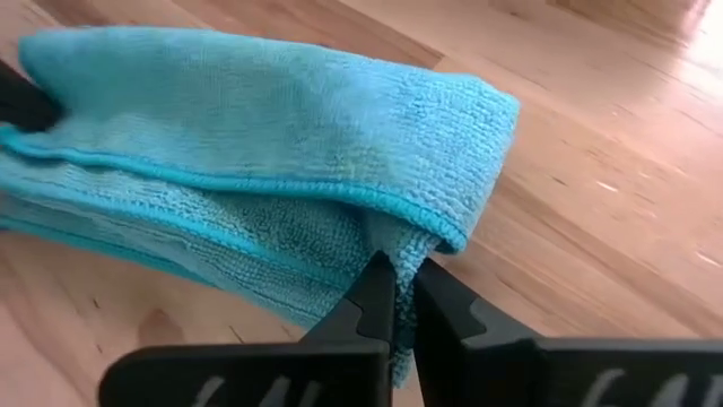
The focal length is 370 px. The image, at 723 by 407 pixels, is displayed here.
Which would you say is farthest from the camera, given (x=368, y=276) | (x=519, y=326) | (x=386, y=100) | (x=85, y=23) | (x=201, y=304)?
(x=85, y=23)

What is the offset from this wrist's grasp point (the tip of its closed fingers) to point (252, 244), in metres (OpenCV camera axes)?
(-0.047, -0.005, 0.008)

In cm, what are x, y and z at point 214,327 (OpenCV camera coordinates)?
(-5.4, 4.3, 12.8)

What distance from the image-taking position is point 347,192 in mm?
102

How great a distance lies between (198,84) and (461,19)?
0.366 feet

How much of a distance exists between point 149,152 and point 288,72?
2.32 inches

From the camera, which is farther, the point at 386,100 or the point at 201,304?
the point at 201,304

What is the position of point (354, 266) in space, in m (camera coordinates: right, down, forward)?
(-0.004, 0.018, 0.109)

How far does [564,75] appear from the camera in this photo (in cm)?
14.2

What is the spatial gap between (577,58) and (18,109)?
221mm

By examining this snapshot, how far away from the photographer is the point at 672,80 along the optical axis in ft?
0.441

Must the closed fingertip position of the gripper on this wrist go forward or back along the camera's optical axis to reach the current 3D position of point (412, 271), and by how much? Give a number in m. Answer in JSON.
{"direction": "back", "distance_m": 0.020}

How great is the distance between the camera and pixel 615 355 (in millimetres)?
34

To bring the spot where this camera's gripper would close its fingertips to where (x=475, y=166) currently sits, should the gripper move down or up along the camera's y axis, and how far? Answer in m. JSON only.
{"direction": "up", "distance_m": 0.029}

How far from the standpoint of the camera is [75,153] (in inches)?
5.31

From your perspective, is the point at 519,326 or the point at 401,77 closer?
the point at 519,326

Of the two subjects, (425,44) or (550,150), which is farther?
(425,44)

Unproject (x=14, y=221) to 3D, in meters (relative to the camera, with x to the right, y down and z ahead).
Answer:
(-0.146, 0.007, 0.149)

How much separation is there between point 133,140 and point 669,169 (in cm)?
19.1

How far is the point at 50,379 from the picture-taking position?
0.427 ft

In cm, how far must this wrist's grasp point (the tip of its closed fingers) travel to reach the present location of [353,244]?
1.6

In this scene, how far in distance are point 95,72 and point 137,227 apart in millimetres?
68

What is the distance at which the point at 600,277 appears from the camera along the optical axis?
0.116m

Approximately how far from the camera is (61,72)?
0.146 metres

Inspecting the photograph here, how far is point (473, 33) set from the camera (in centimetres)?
15.4

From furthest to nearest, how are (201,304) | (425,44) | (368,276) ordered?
(425,44)
(201,304)
(368,276)

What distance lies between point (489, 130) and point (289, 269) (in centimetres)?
7.4
